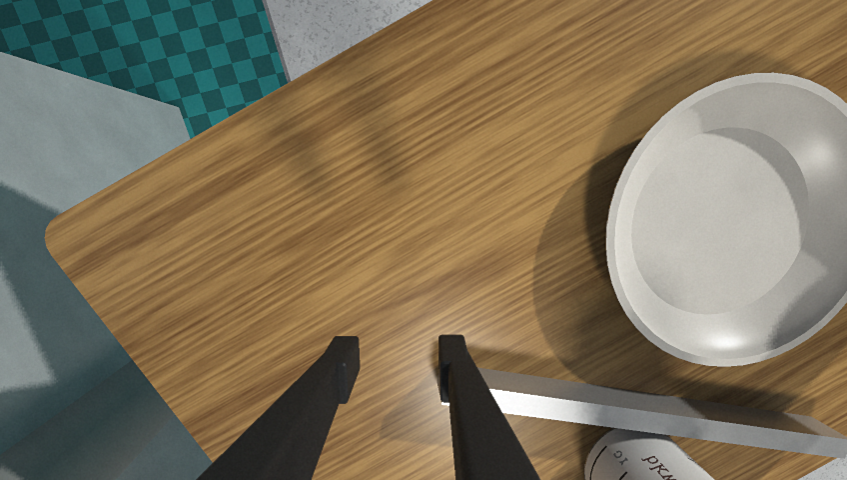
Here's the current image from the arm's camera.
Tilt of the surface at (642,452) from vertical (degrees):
0 degrees
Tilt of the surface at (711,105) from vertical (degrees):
49 degrees
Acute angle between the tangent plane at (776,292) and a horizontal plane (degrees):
29 degrees
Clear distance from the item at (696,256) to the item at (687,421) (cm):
3 centimeters
